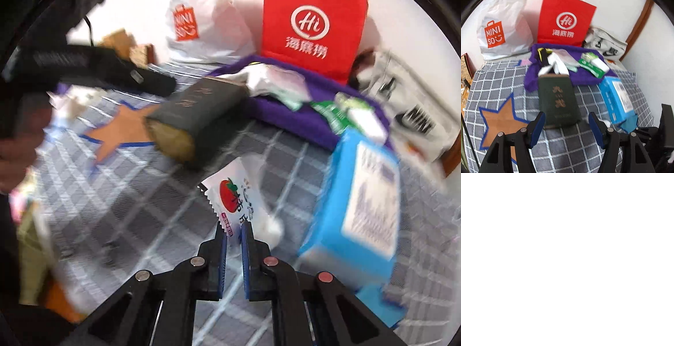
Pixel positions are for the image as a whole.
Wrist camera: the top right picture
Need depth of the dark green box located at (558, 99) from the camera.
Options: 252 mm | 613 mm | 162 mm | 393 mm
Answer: 162 mm
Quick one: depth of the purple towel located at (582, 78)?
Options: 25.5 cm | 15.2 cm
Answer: 25.5 cm
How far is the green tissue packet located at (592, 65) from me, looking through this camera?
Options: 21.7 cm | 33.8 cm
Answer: 33.8 cm
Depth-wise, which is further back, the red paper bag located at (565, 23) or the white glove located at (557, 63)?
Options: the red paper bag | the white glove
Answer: the red paper bag
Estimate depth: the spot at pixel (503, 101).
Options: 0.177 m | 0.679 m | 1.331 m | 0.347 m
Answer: 0.177 m
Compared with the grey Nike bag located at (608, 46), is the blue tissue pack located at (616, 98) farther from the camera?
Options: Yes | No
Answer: No
